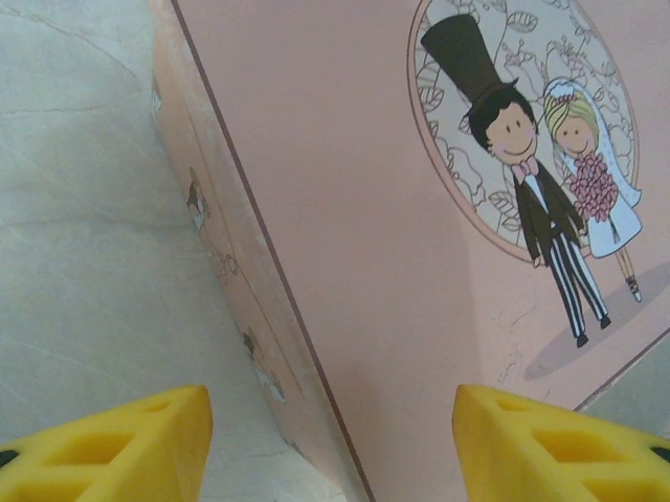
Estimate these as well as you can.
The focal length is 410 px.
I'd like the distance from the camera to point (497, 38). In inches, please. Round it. Depth: 6 inches.
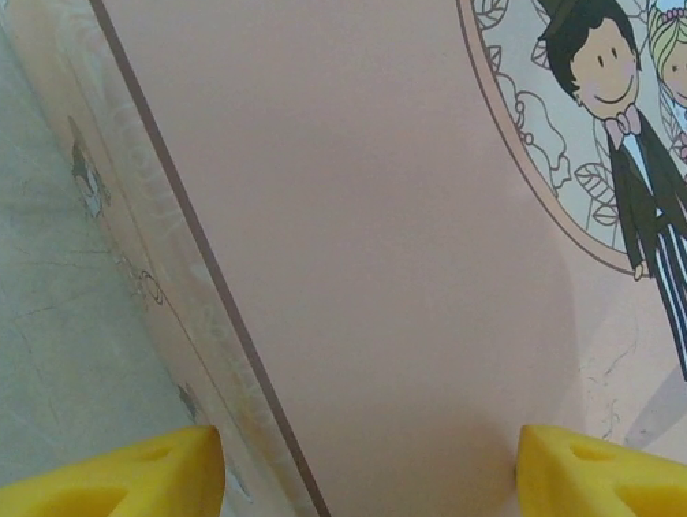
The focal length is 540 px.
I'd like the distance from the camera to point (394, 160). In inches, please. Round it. Depth: 3 inches.
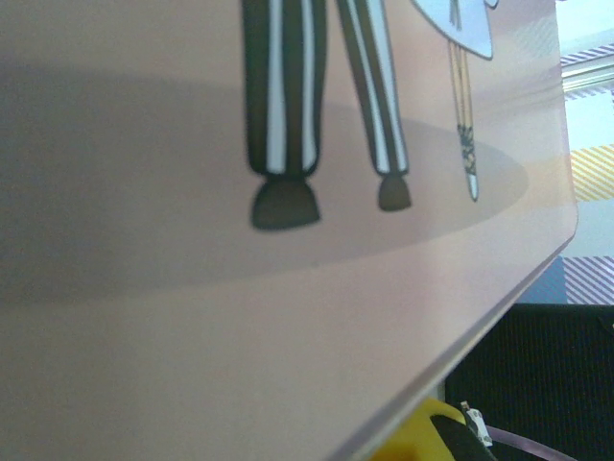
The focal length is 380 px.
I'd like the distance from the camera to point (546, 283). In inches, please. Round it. Depth: 24 inches.
